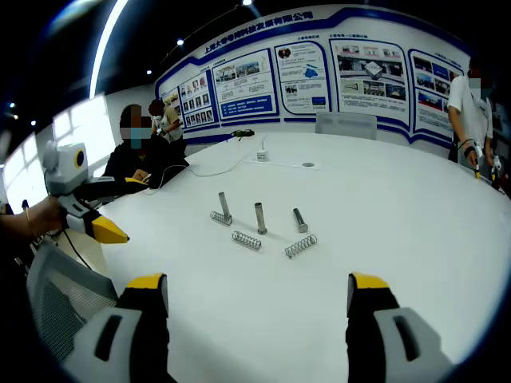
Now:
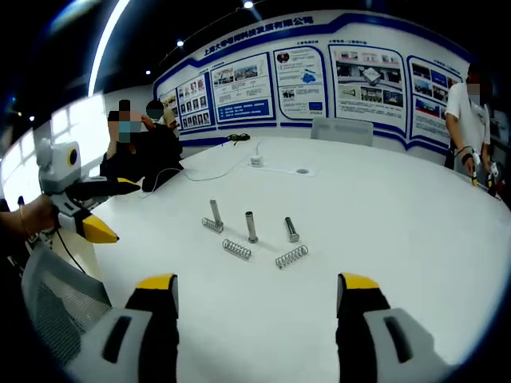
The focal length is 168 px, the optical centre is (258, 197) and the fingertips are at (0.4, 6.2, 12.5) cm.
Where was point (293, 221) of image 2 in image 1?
[301, 212]
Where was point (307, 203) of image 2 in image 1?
[314, 195]
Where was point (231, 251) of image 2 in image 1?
[241, 243]
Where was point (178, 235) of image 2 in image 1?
[186, 229]
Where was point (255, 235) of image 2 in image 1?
[264, 227]
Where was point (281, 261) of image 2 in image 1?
[291, 250]
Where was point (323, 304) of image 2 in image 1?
[333, 293]
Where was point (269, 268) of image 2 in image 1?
[279, 258]
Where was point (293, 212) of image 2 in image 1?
[300, 203]
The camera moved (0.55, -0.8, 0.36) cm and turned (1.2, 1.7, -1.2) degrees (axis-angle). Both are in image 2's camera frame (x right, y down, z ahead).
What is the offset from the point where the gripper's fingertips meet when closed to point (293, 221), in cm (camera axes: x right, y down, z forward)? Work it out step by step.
In image 1: (301, 212)
Lens distortion: small
With the camera's turn undone = (301, 212) rotated by (-1.2, -1.7, 1.2) degrees = (295, 216)
Parallax in y = 216 - 221 = -5 px, too small to triangulate
Depth by eye ~ 31.8 cm
Right of the camera ~ 6.7 cm
Down from the camera ~ 4.7 cm
From the fingertips = (right, down, depth) - fingertips = (6.7, 4.7, 31.8) - (0.4, 6.2, 12.5) = (6.3, -1.5, 19.3) cm
Would closing now pinch that exact spot? no
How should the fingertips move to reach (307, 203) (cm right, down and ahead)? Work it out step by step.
In image 1: (314, 195)
Lens distortion: small
With the camera's turn undone = (314, 195) rotated by (-1.2, -1.7, 1.2) degrees = (309, 200)
Parallax in y = 200 - 203 = -3 px, too small to triangulate
Depth by eye ~ 36.6 cm
Right of the camera ~ 11.1 cm
Down from the camera ~ 1.4 cm
From the fingertips = (right, down, depth) - fingertips = (11.1, 1.4, 36.6) - (0.4, 6.2, 12.5) = (10.7, -4.8, 24.1) cm
Would closing now pinch that exact spot? no
